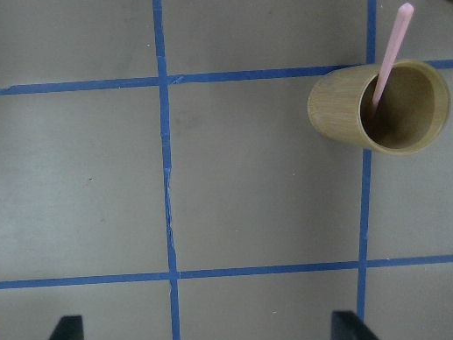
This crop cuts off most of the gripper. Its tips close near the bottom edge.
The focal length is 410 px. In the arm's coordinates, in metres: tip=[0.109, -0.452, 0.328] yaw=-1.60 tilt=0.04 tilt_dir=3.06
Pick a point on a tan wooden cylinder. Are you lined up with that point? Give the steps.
Tan wooden cylinder: at (409, 120)
Where the gripper would land: (185, 186)
Gap right in the picture ≈ 0.221 m
Gap up in the picture ≈ 0.074 m
Picture right, in the arm's axes = (cos(yaw), sin(yaw)) = (cos(-1.60), sin(-1.60)) = (-0.029, -1.000)
Picture up, in the arm's axes = (-sin(yaw), cos(yaw)) = (1.000, -0.029)
Move = gap right × picture right + gap up × picture up = 0.221 × (-0.029, -1.000) + 0.074 × (1.000, -0.029) = (0.068, -0.223) m
Target = tip + move = (0.109, -0.452) + (0.068, -0.223) = (0.177, -0.675) m
Distance to move = √(0.068² + (-0.223)²) = 0.233 m
Lined up (within 0.02 m)? 0.233 ≥ 0.02, so no
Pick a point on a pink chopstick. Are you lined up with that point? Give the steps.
Pink chopstick: at (405, 12)
Where the gripper would land: (185, 186)
Gap right in the picture ≈ 0.136 m
Gap up in the picture ≈ 0.144 m
Picture right, in the arm's axes = (cos(yaw), sin(yaw)) = (cos(-1.60), sin(-1.60)) = (-0.029, -1.000)
Picture up, in the arm's axes = (-sin(yaw), cos(yaw)) = (1.000, -0.029)
Move = gap right × picture right + gap up × picture up = 0.136 × (-0.029, -1.000) + 0.144 × (1.000, -0.029) = (0.140, -0.140) m
Target = tip + move = (0.109, -0.452) + (0.140, -0.140) = (0.249, -0.592) m
Distance to move = √(0.140² + (-0.140)²) = 0.198 m
Lined up (within 0.02 m)? 0.198 ≥ 0.02, so no
